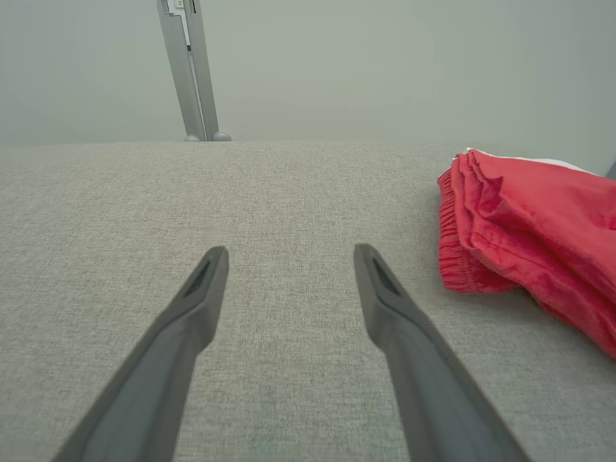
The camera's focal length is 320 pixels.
Q: How much deeper does the point at [536, 23] sit in the image than the red garment seen at [562, 250] in cm? Tell me briefly.
A: Estimated 41.6cm.
Q: How much deeper does the point at [67, 347] sit in the image than the point at [36, 410] in cm? Tell me briefly.
A: Estimated 2.3cm.
Q: How much deeper does the point at [599, 64] sit in the image than the point at [580, 380] in cm? Tell me briefly.
A: Estimated 45.9cm.
